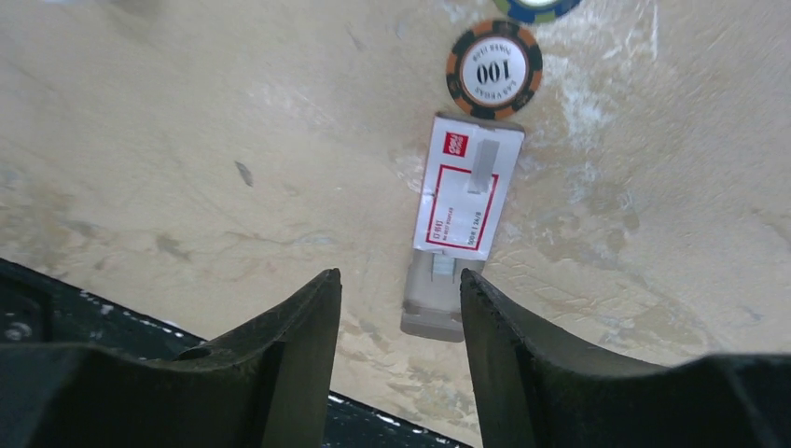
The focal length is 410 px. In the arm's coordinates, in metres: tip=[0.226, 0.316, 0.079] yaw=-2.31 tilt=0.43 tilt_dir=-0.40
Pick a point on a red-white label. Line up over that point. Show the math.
Red-white label: at (457, 140)
Spot straight below the gripper: (417, 232)
Gap right in the image: about 0.017 m
Gap up in the image: about 0.048 m
Image right, in the arm's axes = (cos(yaw), sin(yaw)) = (cos(-2.31), sin(-2.31)) = (-0.674, -0.739)
Image up, in the arm's axes = (-sin(yaw), cos(yaw)) = (0.739, -0.674)
Move = gap right * image right + gap up * image up = 0.017 * (-0.674, -0.739) + 0.048 * (0.739, -0.674) = (0.024, -0.045) m
Goal = tip + move = (0.226, 0.316) + (0.024, -0.045) = (0.250, 0.271) m
Distance to move = sqrt(0.024^2 + (-0.045)^2) = 0.051 m
Already lined up (within 0.02 m)? 0.051 >= 0.02, so no
